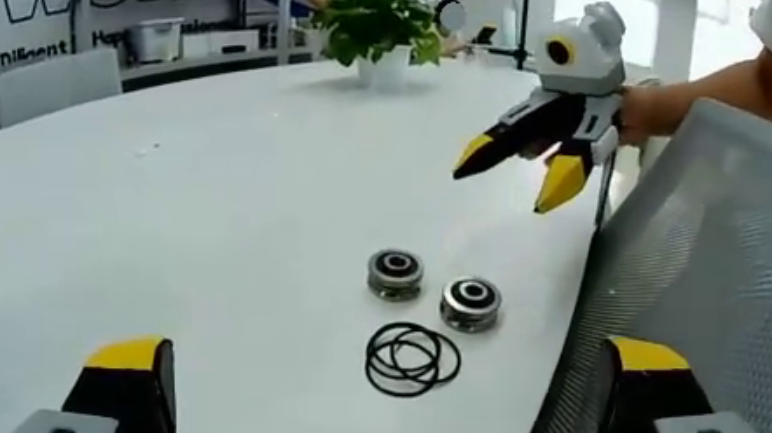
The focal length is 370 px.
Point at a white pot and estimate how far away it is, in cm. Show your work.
Position in the image: (383, 74)
Edges: (358, 68), (407, 68)
Span in pixels = 407 - 358 = 49 px
True span ≈ 13.0 cm
Distance from the camera = focal length · true span / span in pixels = 370 · 13.0 / 49 = 98.2 cm
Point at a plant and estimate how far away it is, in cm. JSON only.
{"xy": [371, 21], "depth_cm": 86.7}
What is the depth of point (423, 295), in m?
0.27
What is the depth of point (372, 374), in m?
0.20
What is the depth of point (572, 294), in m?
0.27
